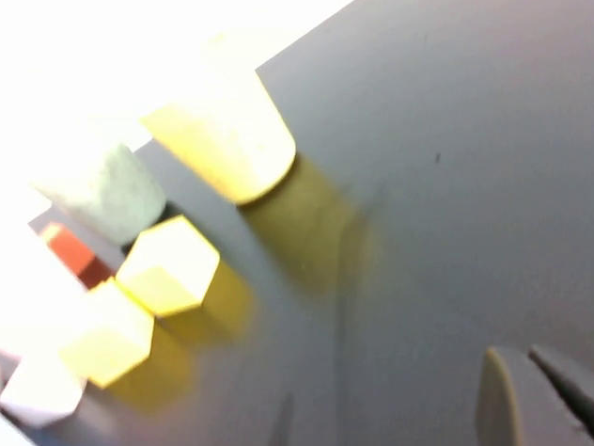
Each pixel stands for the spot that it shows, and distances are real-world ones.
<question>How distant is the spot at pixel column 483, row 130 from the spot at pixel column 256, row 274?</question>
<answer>Somewhere around 13.5 cm.</answer>
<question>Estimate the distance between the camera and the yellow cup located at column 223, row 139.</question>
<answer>I'd say 33.6 cm.</answer>
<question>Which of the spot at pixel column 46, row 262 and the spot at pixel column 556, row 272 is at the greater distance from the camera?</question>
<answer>The spot at pixel column 46, row 262.</answer>
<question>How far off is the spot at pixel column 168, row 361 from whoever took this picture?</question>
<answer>It's 29.4 cm away.</answer>
